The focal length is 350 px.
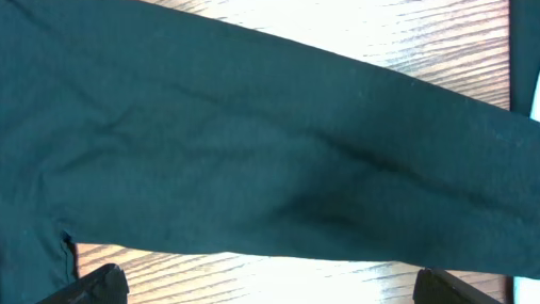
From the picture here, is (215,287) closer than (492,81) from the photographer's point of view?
No

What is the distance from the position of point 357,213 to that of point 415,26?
14.4 cm

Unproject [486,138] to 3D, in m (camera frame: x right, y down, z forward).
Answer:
(0.149, -0.009, 0.236)

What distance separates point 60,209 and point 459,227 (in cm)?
33.6

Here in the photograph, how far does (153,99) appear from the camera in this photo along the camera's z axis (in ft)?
0.943

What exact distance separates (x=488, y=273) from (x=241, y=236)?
187mm

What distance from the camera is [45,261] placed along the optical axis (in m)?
0.326

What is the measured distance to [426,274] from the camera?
3.52 inches

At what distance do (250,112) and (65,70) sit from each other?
6.56 inches

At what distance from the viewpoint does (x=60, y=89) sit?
0.299 meters

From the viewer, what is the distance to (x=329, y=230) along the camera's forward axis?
0.273 metres

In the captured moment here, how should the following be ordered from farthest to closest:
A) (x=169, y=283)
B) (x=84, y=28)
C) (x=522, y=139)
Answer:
1. (x=169, y=283)
2. (x=84, y=28)
3. (x=522, y=139)

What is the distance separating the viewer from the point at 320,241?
10.85 inches

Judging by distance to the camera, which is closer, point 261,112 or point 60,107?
point 261,112

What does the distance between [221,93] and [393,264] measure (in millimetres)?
195

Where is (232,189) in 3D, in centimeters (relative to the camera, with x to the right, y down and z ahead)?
(-3.1, 3.1, 28.6)

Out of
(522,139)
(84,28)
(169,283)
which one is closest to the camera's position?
(522,139)

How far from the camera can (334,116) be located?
0.264m

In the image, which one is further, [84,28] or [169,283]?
[169,283]

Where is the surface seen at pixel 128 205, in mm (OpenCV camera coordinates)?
(-125, 47, 302)

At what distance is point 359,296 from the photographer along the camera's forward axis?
11.25 inches

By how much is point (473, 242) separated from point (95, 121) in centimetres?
31.4

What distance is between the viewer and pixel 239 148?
0.282 m
